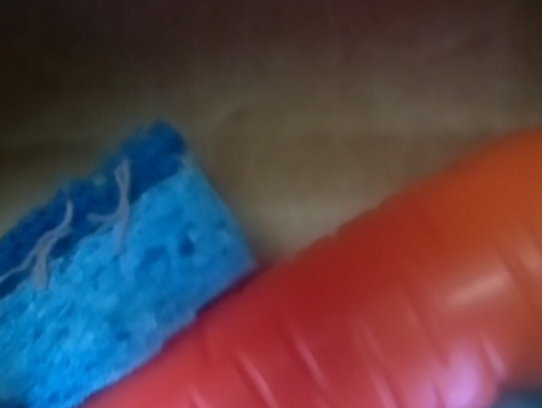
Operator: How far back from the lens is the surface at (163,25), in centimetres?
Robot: About 9.8 centimetres.
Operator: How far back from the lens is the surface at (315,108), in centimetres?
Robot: About 9.6 centimetres.
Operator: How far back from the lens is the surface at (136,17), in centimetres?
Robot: About 9.9 centimetres.
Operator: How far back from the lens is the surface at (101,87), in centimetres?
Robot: About 9.8 centimetres.
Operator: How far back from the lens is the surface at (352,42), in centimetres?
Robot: About 9.6 centimetres.
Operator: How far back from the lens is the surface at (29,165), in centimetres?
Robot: About 9.8 centimetres.
